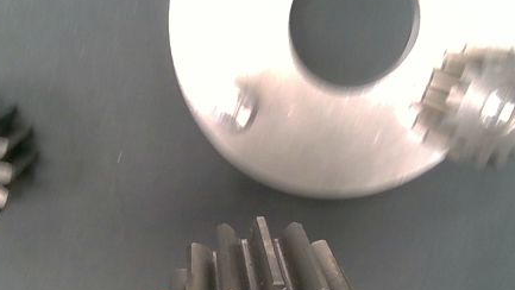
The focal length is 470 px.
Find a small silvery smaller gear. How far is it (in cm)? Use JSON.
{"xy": [488, 106], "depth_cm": 16.3}
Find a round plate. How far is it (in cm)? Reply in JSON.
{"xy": [313, 138], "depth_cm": 19.4}
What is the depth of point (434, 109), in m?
0.177
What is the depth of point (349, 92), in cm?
18.9
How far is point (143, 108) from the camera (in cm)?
19.0
